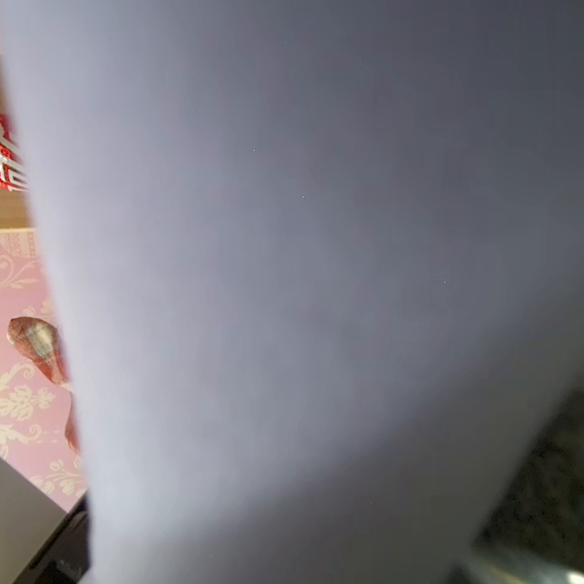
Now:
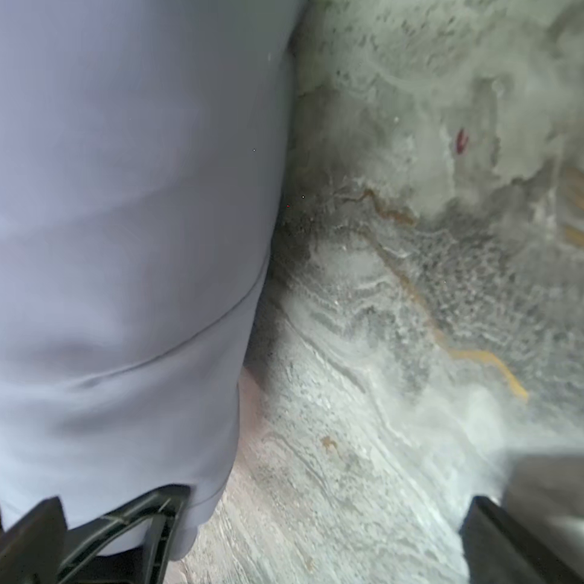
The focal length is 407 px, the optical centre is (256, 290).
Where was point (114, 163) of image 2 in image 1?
moved
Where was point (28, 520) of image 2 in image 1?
on the gripper
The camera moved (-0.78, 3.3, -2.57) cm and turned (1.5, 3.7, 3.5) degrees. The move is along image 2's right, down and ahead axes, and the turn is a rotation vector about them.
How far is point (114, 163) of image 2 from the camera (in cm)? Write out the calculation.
Same point in image 1: it moved, so can't triangulate
Depth by eye ≈ 8.6 cm
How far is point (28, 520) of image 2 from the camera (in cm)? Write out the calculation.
Same point in image 1: it moves with the camera, so can't triangulate
Depth by eye ≈ 8.3 cm
